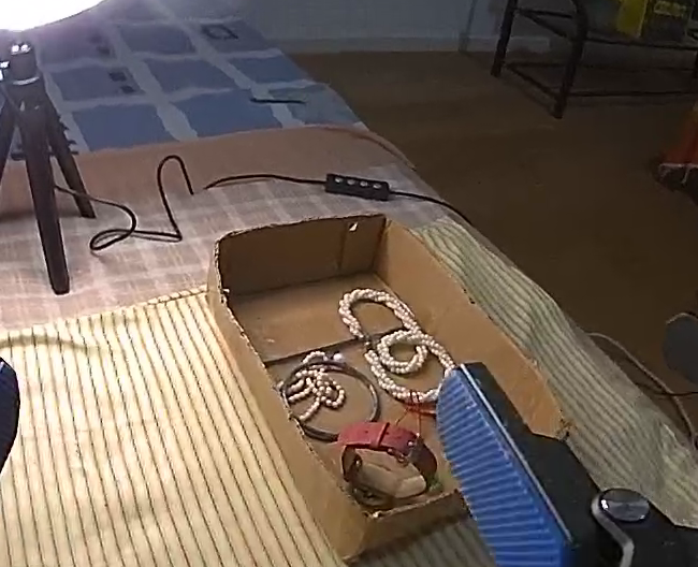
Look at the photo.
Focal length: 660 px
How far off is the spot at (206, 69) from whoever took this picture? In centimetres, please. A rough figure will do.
98 centimetres

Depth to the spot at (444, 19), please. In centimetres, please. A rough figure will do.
223 centimetres

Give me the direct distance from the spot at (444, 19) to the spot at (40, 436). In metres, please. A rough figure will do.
2.17 metres

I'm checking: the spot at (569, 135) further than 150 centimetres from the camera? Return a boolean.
True

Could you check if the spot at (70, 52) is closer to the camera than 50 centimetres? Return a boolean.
False

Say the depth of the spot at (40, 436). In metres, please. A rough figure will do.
0.40 metres

